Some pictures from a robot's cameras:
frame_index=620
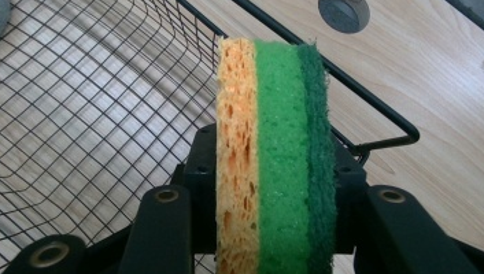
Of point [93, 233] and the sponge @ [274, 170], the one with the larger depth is point [93, 233].
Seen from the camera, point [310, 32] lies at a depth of 25 centimetres.
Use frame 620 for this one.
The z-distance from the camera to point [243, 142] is 7 centimetres.
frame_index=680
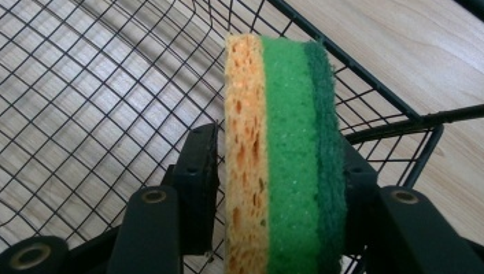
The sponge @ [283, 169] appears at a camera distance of 7 centimetres.
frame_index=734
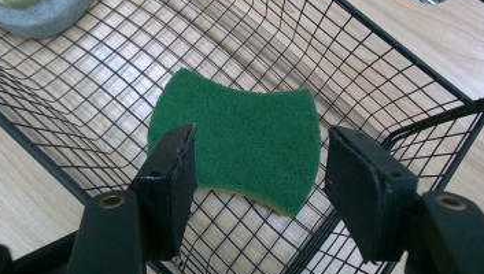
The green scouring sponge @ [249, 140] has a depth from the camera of 17 centimetres.
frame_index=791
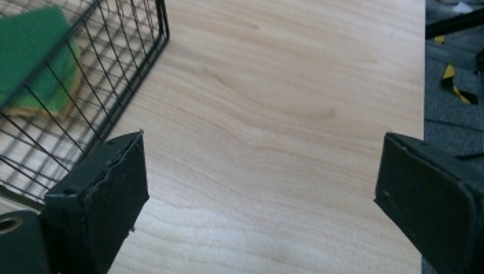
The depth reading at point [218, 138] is 19 centimetres.
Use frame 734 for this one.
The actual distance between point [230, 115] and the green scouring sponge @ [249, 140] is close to 2 centimetres.
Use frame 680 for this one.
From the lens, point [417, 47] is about 20 centimetres away.
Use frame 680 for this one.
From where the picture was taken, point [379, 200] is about 7 centimetres away.
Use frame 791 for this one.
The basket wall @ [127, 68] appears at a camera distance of 20 centimetres.
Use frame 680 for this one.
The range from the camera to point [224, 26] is 17 centimetres.
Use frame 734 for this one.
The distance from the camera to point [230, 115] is 17 centimetres.
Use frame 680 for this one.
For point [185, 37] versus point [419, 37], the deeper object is point [419, 37].
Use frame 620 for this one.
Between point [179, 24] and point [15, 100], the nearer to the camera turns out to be point [15, 100].
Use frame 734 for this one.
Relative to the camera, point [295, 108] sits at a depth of 18 centimetres.
